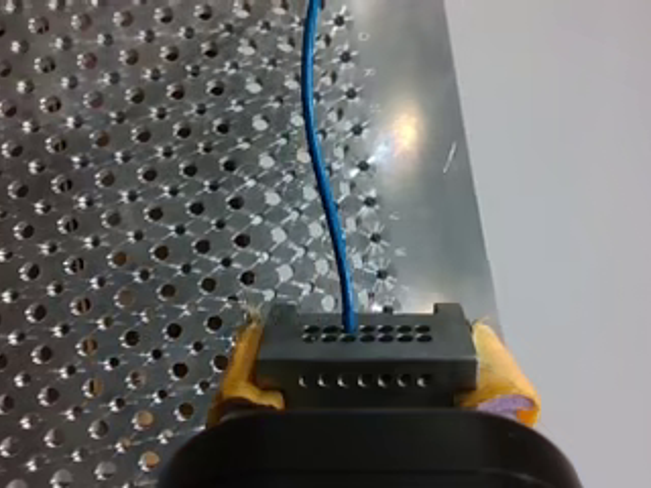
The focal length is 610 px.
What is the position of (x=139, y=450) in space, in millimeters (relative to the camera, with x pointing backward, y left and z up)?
(-301, 90, -100)

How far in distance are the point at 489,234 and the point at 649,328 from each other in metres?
0.12

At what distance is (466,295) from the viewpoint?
0.33 m

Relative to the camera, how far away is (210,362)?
31.0 centimetres

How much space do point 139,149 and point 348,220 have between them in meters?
0.11

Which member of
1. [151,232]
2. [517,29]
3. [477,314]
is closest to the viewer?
[151,232]

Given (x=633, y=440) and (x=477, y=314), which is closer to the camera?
(x=477, y=314)

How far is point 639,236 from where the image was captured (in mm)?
364

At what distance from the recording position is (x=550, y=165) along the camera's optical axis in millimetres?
357

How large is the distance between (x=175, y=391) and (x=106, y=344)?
4.0 centimetres

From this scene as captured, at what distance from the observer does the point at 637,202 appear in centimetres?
36.5

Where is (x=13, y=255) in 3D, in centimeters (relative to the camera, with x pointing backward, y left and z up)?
(-30.2, 14.9, -0.6)

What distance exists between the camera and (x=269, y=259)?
1.049 feet

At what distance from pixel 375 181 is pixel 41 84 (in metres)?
0.17

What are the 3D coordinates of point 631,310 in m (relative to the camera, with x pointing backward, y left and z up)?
(-0.362, -0.185, -0.040)

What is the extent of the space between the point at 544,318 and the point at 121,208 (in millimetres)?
241

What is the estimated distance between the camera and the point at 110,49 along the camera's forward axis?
0.32 metres

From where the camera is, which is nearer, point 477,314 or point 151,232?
point 151,232

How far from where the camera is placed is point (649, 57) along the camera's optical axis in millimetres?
369

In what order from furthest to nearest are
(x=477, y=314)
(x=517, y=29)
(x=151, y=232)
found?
(x=517, y=29) > (x=477, y=314) > (x=151, y=232)

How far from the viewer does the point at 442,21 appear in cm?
34.7

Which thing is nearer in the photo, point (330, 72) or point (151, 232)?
point (151, 232)

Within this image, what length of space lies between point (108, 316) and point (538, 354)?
0.24 m
